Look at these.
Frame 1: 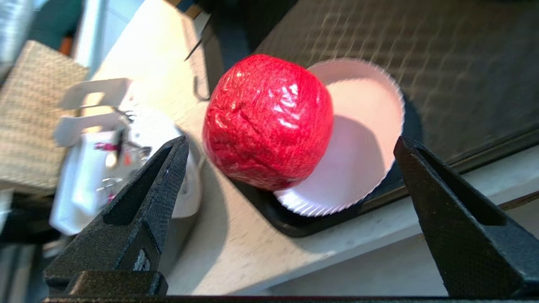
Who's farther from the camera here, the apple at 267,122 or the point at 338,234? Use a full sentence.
As for the apple at 267,122 and the point at 338,234, the farther away is the point at 338,234.
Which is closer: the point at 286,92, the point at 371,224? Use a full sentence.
The nearer to the camera, of the point at 286,92 and the point at 371,224, is the point at 286,92.
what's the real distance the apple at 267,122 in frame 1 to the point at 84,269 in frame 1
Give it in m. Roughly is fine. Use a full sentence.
The vector from the apple at 267,122 in frame 1 to the point at 84,269 in frame 1 has a length of 0.09 m.
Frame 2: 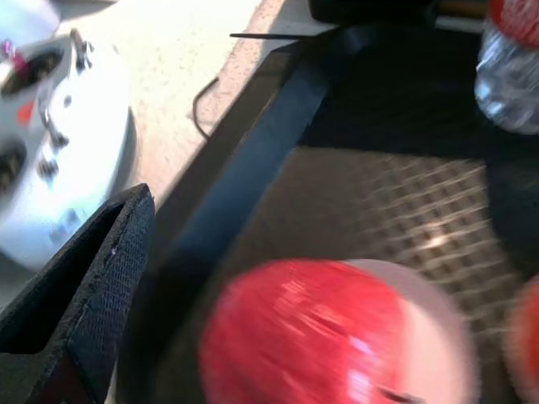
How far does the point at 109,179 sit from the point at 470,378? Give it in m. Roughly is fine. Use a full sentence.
The point at 109,179 lies at a distance from the point at 470,378 of about 0.22 m.
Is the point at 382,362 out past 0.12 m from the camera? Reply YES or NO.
YES
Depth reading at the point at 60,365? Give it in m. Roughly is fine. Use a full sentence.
In camera coordinates, the point at 60,365 has a depth of 0.08 m.
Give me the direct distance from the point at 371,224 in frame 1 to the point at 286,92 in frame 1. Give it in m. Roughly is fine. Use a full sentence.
The point at 371,224 in frame 1 and the point at 286,92 in frame 1 are 0.09 m apart.
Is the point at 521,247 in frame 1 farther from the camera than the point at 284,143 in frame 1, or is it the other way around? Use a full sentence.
Given the point at 521,247 in frame 1 and the point at 284,143 in frame 1, the farther one from the lens is the point at 284,143 in frame 1.
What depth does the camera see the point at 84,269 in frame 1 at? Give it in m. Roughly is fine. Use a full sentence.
From where the picture was taken, the point at 84,269 in frame 1 is about 0.06 m away.
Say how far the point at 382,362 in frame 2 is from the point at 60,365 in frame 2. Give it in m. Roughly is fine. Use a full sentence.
The distance of the point at 382,362 in frame 2 from the point at 60,365 in frame 2 is about 0.12 m.
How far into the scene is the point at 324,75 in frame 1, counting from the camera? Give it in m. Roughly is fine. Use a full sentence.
The estimated depth of the point at 324,75 in frame 1 from the camera is 0.19 m.
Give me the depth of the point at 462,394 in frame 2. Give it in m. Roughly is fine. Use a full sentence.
The scene depth at the point at 462,394 in frame 2 is 0.21 m.
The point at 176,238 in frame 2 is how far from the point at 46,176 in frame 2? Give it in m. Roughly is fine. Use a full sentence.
The point at 46,176 in frame 2 and the point at 176,238 in frame 2 are 0.08 m apart.
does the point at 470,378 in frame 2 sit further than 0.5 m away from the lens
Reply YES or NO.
NO
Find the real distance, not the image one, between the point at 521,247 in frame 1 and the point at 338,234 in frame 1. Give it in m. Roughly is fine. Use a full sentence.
The estimated distance from the point at 338,234 in frame 1 to the point at 521,247 in frame 1 is 0.11 m.
